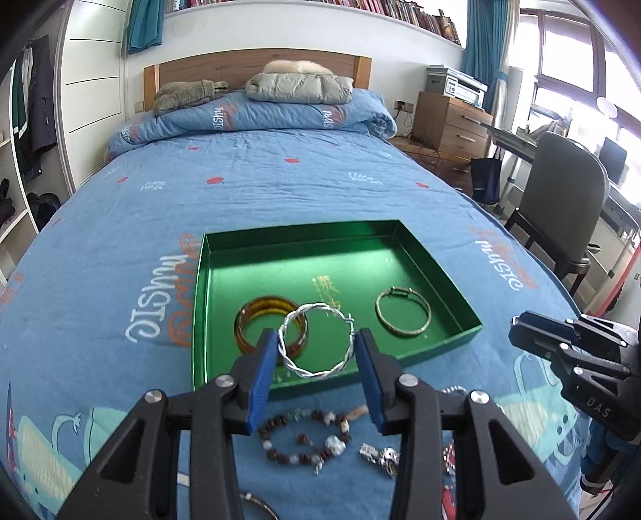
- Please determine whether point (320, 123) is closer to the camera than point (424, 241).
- No
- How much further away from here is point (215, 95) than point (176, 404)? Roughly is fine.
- 35 in
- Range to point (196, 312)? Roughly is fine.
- 9 in
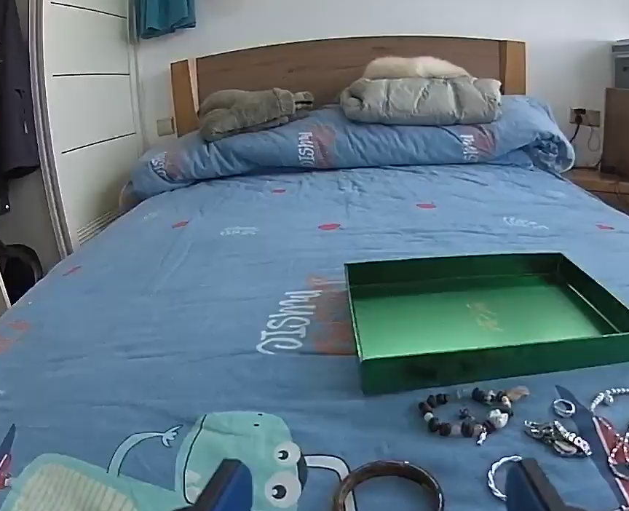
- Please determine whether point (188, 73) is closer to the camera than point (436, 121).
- No
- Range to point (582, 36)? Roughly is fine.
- 66 in
